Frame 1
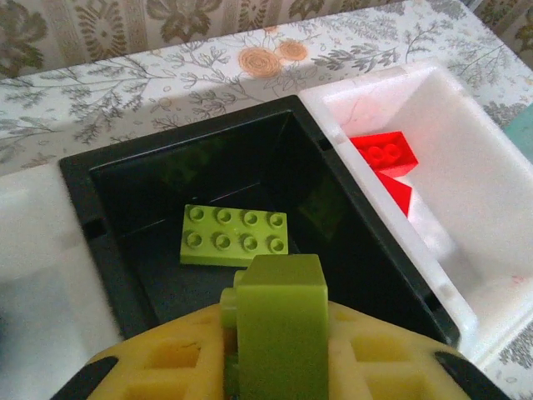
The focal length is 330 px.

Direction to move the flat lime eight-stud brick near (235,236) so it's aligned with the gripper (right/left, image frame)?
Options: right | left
right
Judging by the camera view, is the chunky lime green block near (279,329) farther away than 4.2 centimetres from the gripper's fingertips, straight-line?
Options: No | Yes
No
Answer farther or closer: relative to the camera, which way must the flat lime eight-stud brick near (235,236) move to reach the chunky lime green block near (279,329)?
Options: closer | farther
closer
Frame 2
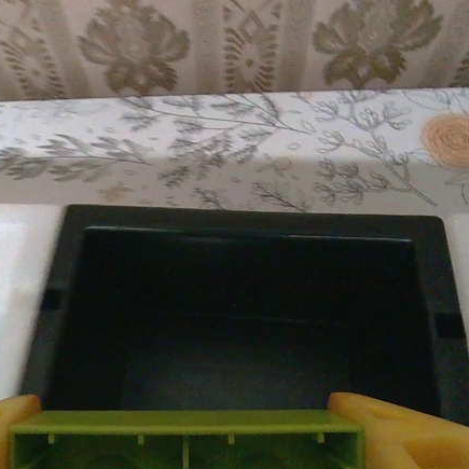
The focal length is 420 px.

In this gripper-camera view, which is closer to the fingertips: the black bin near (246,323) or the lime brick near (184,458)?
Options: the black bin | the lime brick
the lime brick
